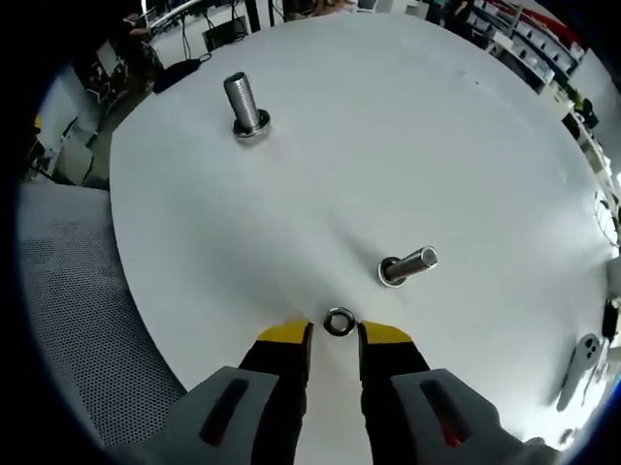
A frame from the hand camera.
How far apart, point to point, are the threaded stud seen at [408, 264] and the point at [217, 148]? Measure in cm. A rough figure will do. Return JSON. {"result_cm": 18}
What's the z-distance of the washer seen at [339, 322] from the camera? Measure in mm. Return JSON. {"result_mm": 119}
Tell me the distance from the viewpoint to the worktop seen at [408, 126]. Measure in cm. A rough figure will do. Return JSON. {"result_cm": 17}
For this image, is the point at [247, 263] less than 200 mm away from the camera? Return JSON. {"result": true}
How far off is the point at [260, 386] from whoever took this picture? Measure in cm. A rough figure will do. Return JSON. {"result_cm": 5}
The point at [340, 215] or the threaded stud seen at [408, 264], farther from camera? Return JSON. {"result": "point at [340, 215]"}
